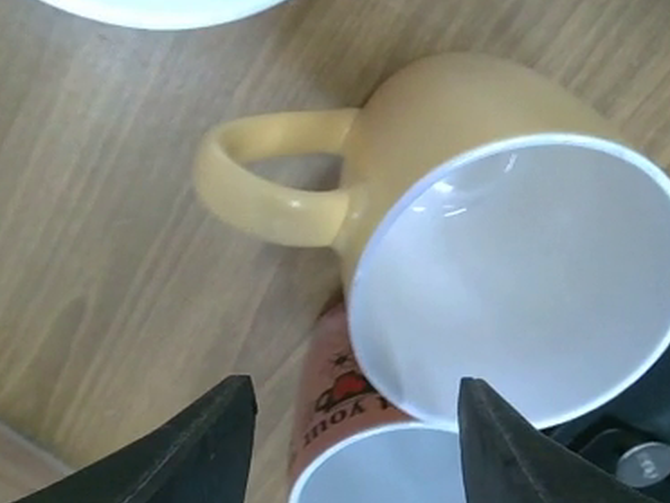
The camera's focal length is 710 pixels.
Operator: Would the yellow mug at pixel (516,267) be more than 0.1 metres from the camera in this shot? (yes/no)
Robot: Yes
Operator: distance the point at (642,172) and the pink mug at pixel (380,484)
(Unit: m) Just the number.
Robot: 0.154
Operator: What's the camera's distance to the pink mug at pixel (380,484)? (Unit: m) Just the number.
Robot: 0.250
Operator: how about the point at (107,489), is it farther than 0.04 metres from the camera
(yes/no)
Robot: Yes
Operator: Estimate depth: the point at (633,393). (Unit: m) Just the number.
Robot: 0.312
